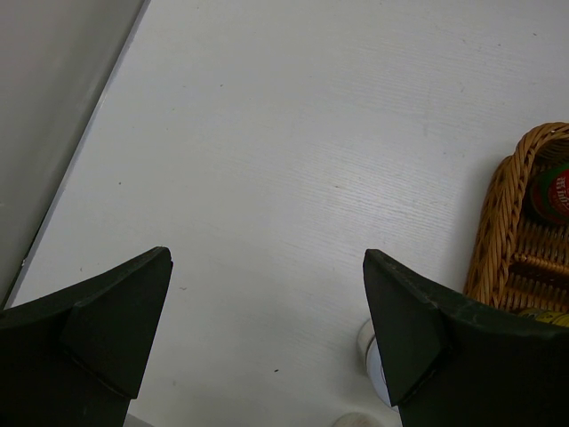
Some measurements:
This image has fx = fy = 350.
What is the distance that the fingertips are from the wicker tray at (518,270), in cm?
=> Straight-line range from the fingertips to the wicker tray at (518,270): 27.3cm.
